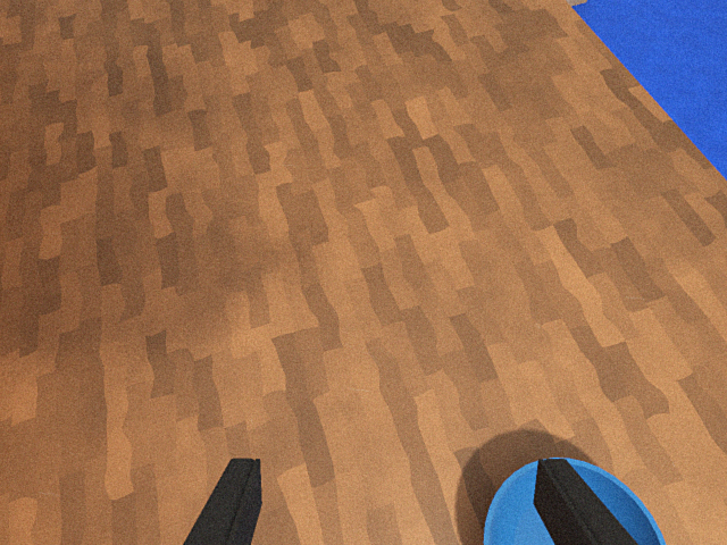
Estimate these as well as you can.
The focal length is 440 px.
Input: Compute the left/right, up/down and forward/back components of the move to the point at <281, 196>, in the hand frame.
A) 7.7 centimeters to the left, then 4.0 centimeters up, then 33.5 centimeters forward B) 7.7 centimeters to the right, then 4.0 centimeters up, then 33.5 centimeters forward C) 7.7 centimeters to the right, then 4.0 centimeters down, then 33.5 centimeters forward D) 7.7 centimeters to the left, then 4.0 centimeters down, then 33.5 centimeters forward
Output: A
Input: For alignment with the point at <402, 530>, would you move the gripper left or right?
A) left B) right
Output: B
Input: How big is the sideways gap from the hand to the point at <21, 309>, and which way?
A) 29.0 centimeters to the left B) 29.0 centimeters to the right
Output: A
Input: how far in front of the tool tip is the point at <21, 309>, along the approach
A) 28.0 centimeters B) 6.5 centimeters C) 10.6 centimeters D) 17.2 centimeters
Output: A
